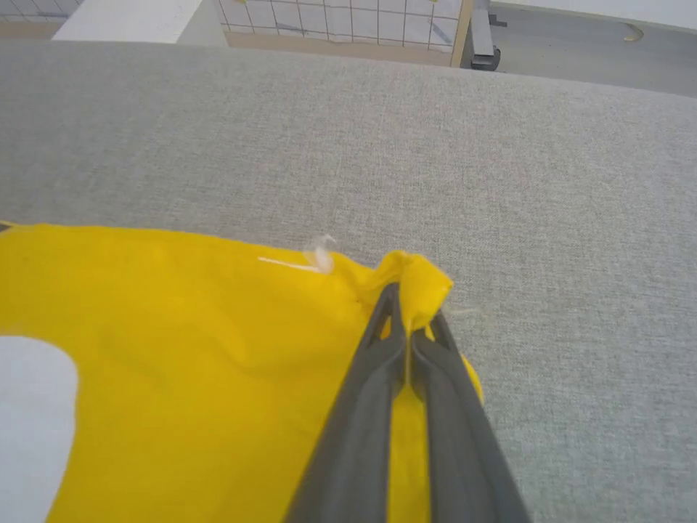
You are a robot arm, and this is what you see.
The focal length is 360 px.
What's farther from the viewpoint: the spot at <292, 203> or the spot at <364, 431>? The spot at <292, 203>
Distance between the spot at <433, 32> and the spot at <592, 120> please 570 mm
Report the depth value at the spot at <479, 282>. 151 mm
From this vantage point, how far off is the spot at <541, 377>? 131 mm
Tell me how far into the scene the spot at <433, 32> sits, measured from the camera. 656 mm
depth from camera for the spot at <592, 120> 202 mm
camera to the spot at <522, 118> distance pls 204 mm
